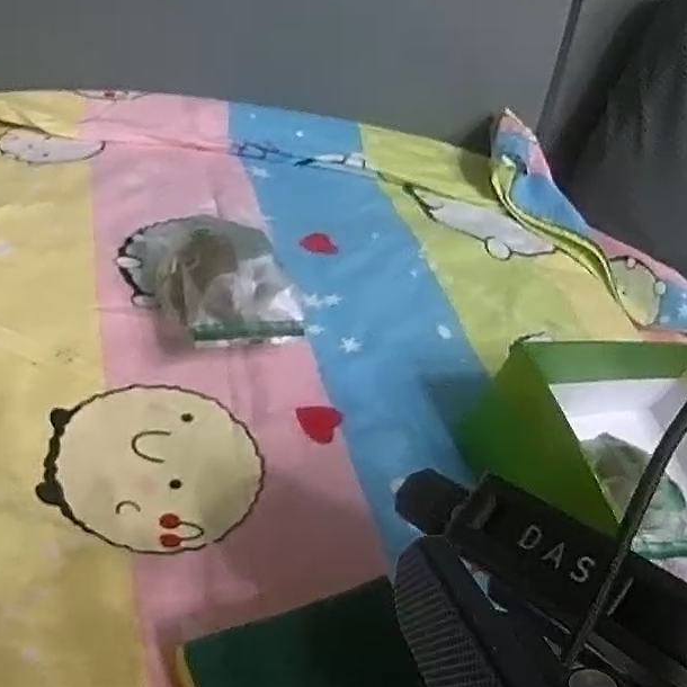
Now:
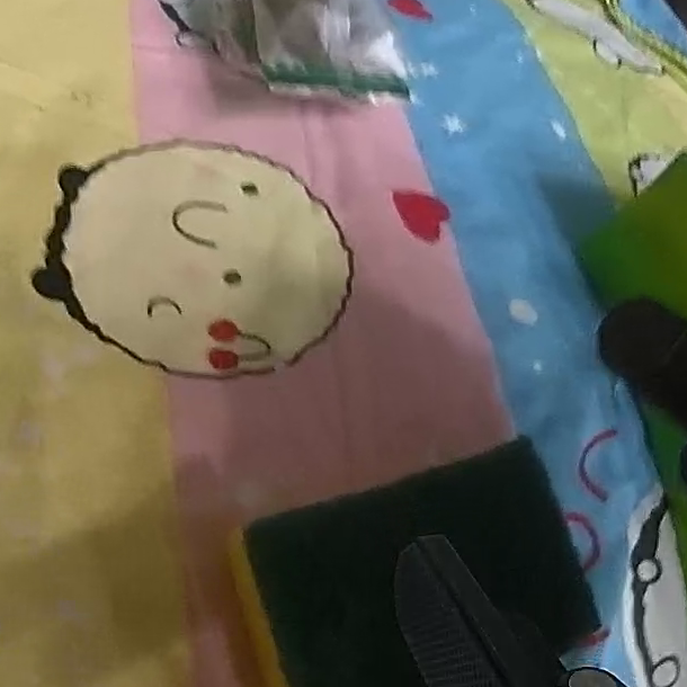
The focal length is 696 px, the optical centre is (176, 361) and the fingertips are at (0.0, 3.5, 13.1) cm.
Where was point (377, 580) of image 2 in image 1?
[274, 673]
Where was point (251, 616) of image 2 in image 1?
out of view
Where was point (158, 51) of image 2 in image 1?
[118, 312]
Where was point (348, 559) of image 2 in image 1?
[253, 660]
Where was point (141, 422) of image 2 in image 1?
[114, 586]
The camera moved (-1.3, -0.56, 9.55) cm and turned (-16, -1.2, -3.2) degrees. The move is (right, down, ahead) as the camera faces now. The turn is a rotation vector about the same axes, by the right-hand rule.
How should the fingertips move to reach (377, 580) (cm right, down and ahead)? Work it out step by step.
In image 1: (274, 673)
Lens distortion: too large to triangulate
Depth ~ 15.8 cm
Right of the camera ~ 4.9 cm
Down from the camera ~ 5.3 cm
Offset = (right, down, depth) - fingertips = (4.9, 5.3, 15.8) - (0.0, 3.5, 13.1) = (4.9, 1.8, 2.7) cm
If I closed now, would that point be between the fingertips? no
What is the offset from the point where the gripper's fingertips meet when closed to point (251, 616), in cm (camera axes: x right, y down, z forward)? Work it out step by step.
In image 1: out of view, so can't triangulate
Depth ~ 16.6 cm
Right of the camera ~ 1.9 cm
Down from the camera ~ 6.4 cm
Offset = (right, down, depth) - fingertips = (1.9, 6.4, 16.6) - (0.0, 3.5, 13.1) = (1.9, 2.9, 3.5) cm
If I closed now, would that point be between the fingertips? no
